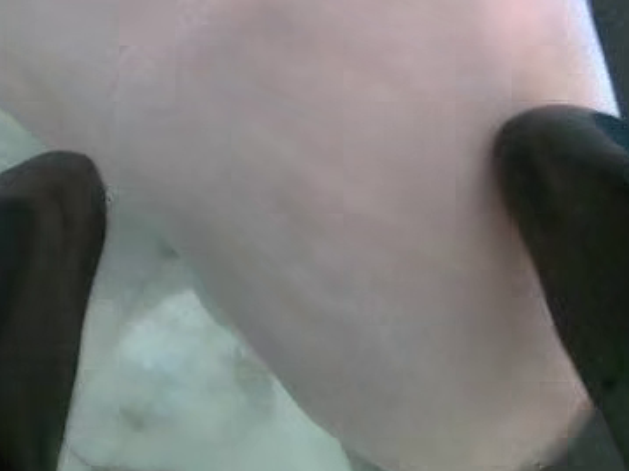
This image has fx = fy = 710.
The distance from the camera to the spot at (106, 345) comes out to 681 mm.
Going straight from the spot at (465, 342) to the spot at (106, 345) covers 622 mm.
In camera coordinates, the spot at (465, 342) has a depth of 110 mm.
